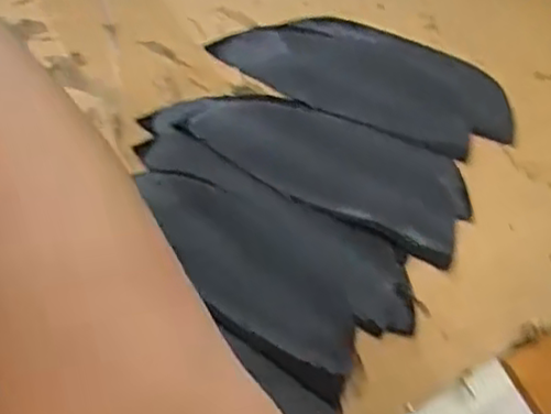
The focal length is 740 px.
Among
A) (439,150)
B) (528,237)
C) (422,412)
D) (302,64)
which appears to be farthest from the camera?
(302,64)

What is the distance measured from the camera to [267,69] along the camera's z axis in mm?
369

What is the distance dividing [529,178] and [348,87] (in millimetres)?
97

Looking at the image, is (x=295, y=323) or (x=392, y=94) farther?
(x=392, y=94)

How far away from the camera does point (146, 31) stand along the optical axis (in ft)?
1.305

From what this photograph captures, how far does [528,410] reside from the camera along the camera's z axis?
25.5cm

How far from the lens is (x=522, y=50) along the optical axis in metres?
0.358

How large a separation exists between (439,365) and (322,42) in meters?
0.183

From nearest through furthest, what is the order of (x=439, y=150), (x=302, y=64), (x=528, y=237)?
1. (x=528, y=237)
2. (x=439, y=150)
3. (x=302, y=64)

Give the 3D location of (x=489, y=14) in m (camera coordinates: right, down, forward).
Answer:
(0.109, -0.096, 0.371)

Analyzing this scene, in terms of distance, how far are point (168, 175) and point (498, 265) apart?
14.6cm

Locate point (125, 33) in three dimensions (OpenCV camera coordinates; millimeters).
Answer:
(-75, -88, 398)

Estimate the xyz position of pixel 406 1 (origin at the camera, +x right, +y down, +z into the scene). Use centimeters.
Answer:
(6.9, -10.6, 38.7)

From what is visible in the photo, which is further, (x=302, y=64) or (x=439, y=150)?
(x=302, y=64)

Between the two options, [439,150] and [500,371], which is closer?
[500,371]

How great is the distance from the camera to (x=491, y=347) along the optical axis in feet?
0.882

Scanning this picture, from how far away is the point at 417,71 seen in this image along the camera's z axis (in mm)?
359

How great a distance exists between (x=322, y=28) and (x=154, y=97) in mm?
94

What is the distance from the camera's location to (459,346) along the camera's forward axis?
0.886 ft

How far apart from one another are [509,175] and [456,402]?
110 mm

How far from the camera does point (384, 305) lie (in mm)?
280

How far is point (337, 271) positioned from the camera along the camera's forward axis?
0.949ft

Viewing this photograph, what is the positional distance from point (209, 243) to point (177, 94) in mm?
94
